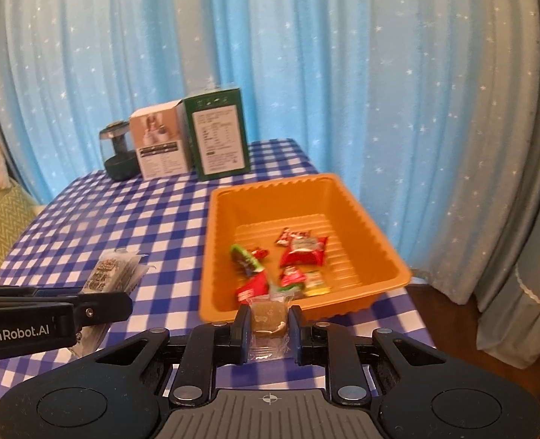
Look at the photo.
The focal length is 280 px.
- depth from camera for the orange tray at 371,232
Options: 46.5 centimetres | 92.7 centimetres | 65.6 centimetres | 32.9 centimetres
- 32.9 centimetres
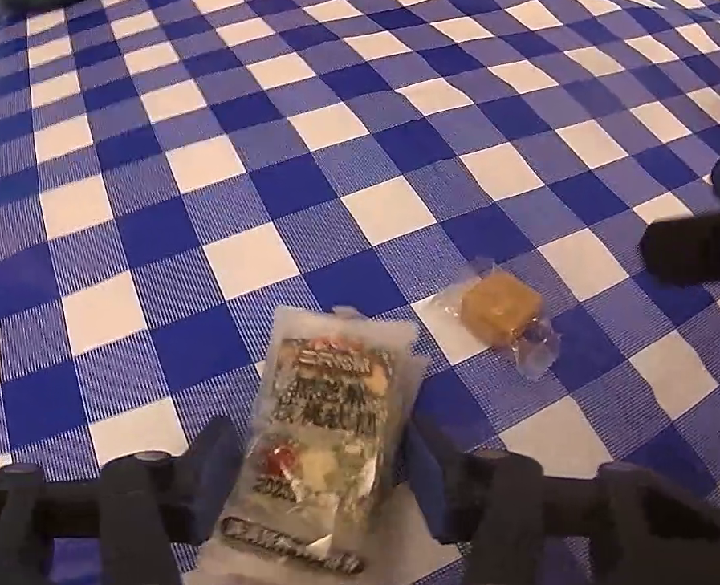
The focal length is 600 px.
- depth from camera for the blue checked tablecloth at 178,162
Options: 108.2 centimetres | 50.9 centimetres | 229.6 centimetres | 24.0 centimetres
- 24.0 centimetres
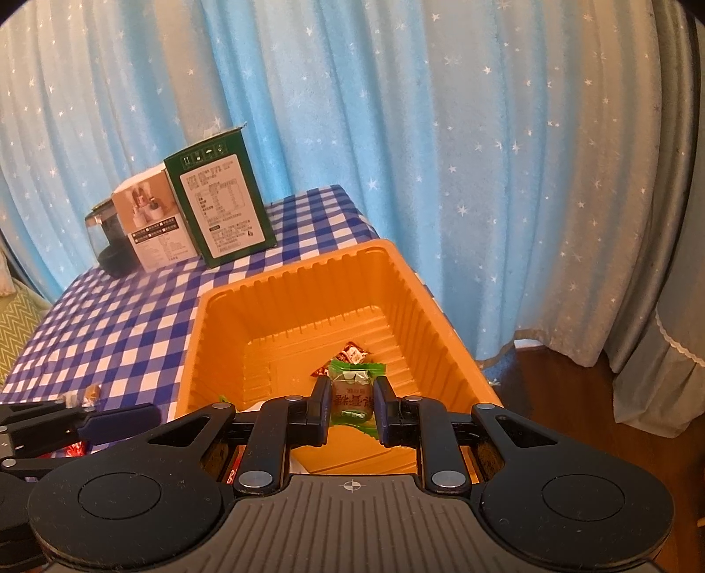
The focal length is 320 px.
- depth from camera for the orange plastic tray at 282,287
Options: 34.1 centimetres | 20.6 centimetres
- 34.1 centimetres
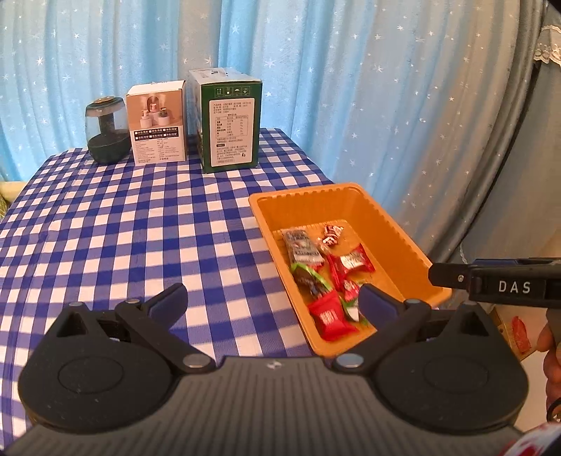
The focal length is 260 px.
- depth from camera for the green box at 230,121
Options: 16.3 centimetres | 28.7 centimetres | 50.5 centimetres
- 50.5 centimetres
